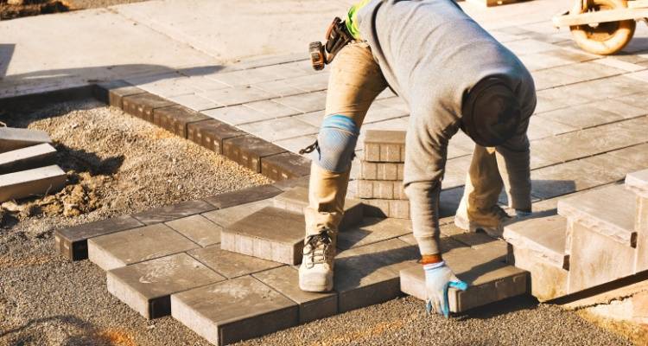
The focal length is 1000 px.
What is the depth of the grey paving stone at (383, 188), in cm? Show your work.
Edge pixels: (355, 189), (404, 190)
Physical span ≈ 29.0 cm
Apparent span = √((404 − 355)² + (190 − 189)²) = 49 px
Depth = focal length × physical span / apparent span = 1000 × 29.0 / 49 = 591.8 cm
